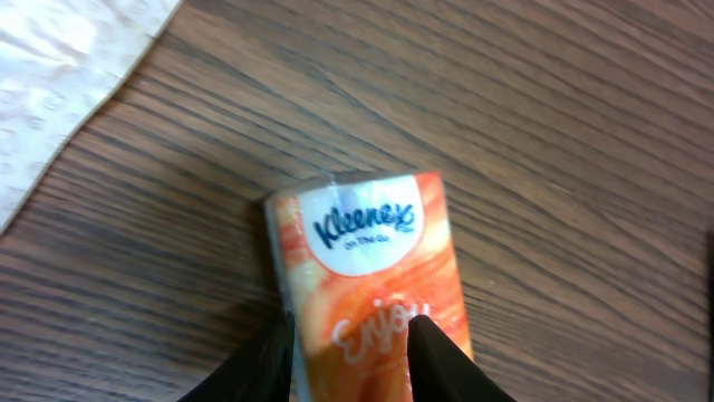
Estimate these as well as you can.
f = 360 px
Work out how far the spot at pixel <619, 256> is from the camera's viewpoint. In cm, please. Roughly is fine. Leave out the unit. Answer: 16
How far into the scene is the spot at pixel <682, 160>, counting from the camera? In cm, please. Roughly is fine. Leave out the unit. Answer: 18
what depth is the spot at pixel <234, 377> at
In cm, please. Roughly is fine. Leave out the unit. Answer: 6
Report the depth value at the spot at pixel <567, 160>. In cm, please. Roughly is fine. Leave out the unit. Answer: 16
